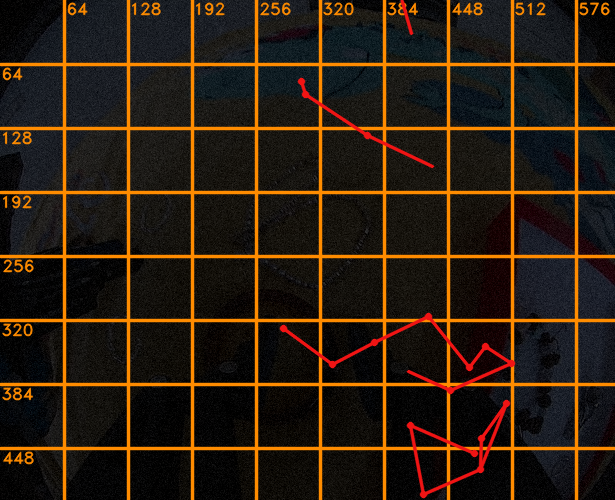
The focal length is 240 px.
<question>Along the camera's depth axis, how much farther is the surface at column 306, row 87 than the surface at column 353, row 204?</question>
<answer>6.9 cm</answer>
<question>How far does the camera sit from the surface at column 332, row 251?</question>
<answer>13.5 cm</answer>
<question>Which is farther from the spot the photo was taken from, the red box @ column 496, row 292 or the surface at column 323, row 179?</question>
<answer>The surface at column 323, row 179</answer>
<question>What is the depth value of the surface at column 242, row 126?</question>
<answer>19.2 cm</answer>
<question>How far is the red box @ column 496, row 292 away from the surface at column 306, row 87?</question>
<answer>26.4 cm</answer>
